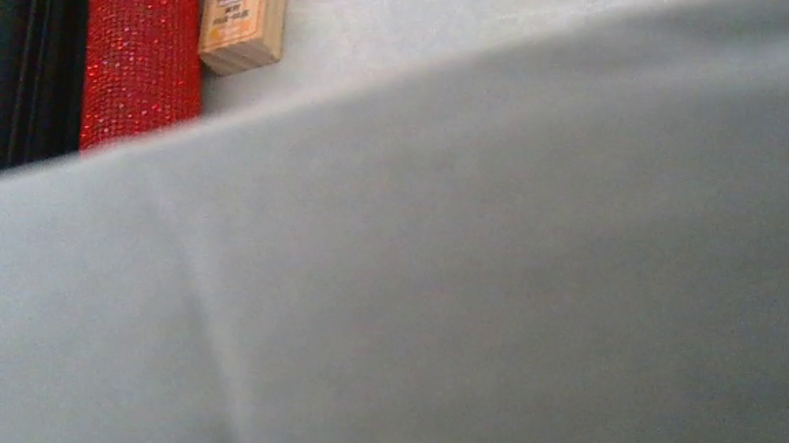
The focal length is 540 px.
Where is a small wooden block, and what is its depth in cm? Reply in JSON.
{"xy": [244, 6], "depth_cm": 21.1}
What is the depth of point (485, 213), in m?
0.177
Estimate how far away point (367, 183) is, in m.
0.191
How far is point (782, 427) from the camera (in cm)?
13.1
